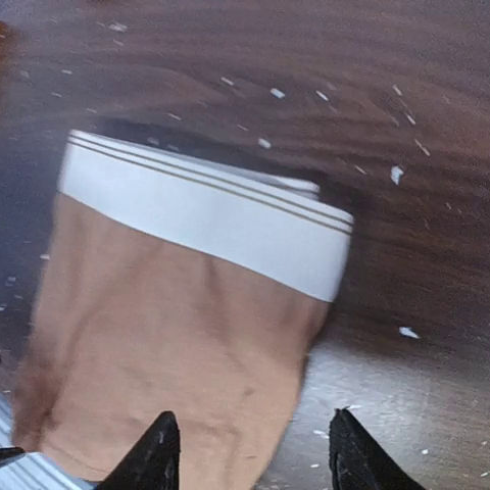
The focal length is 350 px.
planar fingertip move to the cloth at (193,276): 2.7 cm left; 1.0 cm up
depth to the cloth at (193,276): 15.7 cm
